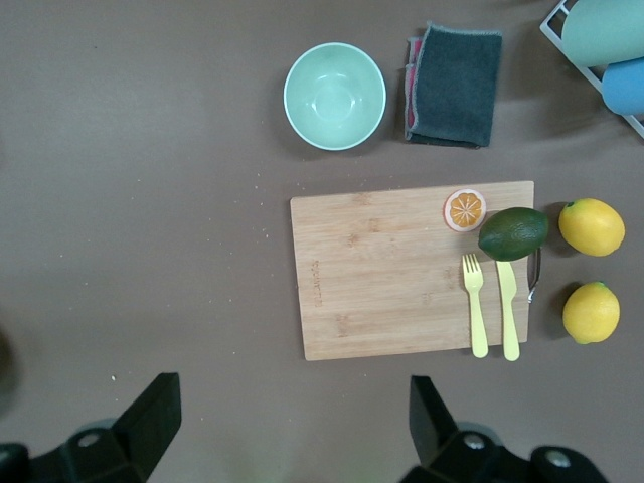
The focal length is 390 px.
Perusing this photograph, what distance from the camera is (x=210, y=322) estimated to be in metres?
0.570

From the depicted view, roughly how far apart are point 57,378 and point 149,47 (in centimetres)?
49.8

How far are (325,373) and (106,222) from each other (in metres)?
0.383

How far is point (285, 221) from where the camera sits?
1.772ft

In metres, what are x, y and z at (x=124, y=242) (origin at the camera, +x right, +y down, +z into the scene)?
(-0.280, -0.002, 0.543)

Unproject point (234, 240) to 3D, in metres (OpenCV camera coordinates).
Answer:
(-0.125, -0.003, 0.545)

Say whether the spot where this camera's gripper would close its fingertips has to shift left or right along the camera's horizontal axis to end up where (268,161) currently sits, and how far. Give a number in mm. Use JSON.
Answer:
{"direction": "left", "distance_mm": 65}

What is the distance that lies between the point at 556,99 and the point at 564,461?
21.50 inches

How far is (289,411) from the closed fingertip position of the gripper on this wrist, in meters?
0.485

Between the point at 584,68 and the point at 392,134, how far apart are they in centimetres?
25.3

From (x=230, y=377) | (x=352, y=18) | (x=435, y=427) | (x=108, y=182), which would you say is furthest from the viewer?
(x=230, y=377)

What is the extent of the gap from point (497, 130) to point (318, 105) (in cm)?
24.2

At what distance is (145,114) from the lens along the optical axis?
507mm

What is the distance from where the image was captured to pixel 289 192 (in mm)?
532

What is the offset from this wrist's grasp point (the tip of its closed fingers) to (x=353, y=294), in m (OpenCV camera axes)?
(0.052, 0.013, 0.387)

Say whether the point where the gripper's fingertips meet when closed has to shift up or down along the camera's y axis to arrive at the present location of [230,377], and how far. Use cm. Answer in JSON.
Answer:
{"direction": "down", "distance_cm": 14.5}

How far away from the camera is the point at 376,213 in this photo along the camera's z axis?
527 mm

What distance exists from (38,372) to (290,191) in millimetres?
470

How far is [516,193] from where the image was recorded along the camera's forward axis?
0.525 metres

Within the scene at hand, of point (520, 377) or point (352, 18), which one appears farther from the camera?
point (520, 377)

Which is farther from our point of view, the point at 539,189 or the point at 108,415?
the point at 108,415

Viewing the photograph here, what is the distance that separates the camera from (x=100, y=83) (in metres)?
0.498

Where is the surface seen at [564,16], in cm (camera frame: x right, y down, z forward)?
(30.0, -28.4, 48.3)

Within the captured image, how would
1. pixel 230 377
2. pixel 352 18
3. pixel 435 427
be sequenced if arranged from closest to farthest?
pixel 435 427
pixel 352 18
pixel 230 377

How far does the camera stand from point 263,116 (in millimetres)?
511

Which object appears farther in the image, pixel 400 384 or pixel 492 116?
pixel 400 384

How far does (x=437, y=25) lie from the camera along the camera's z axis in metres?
0.483
